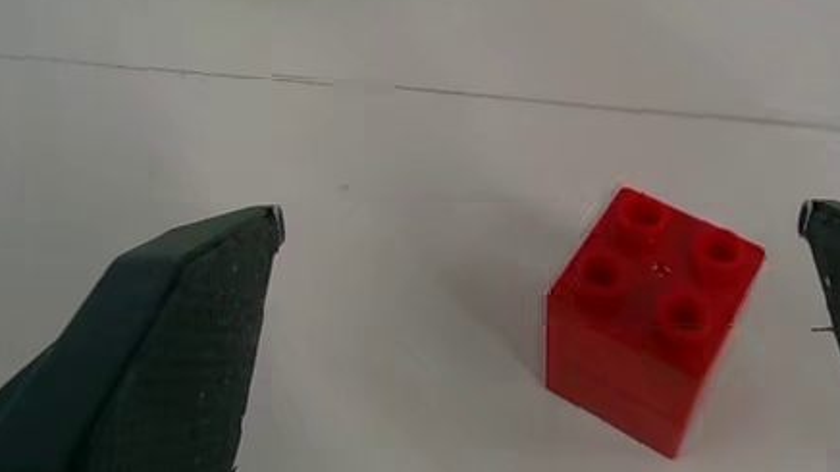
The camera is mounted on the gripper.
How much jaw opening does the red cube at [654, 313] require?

1.3 inches

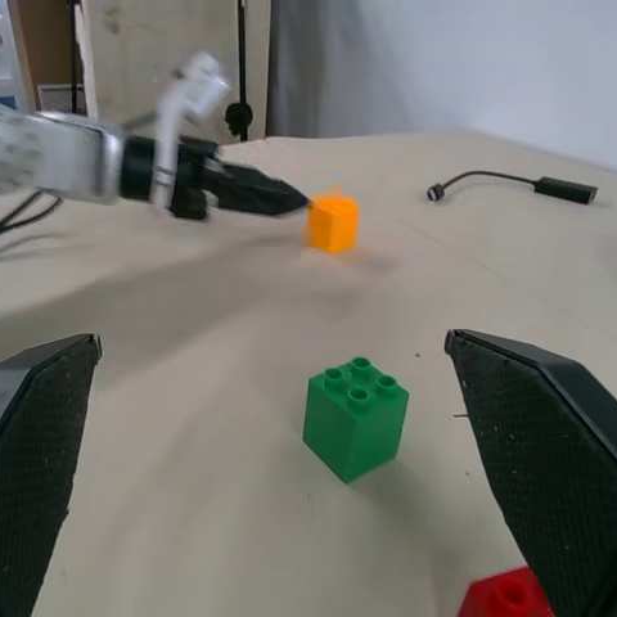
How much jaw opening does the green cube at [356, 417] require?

2.1 inches

